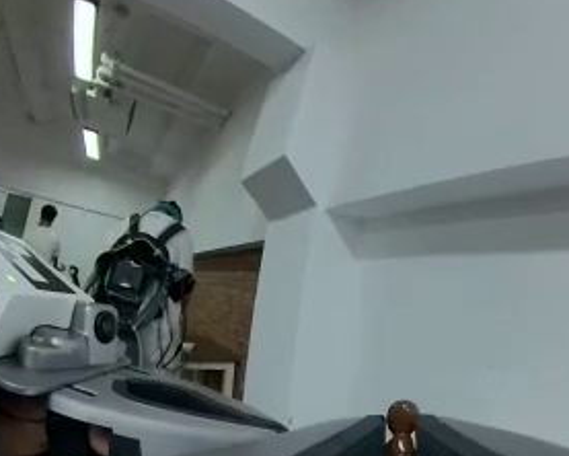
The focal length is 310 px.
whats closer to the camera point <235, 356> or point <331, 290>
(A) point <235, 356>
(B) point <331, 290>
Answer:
B
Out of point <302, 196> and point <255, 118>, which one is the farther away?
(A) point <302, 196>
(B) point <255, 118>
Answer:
B
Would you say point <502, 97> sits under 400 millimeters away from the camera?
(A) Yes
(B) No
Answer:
B
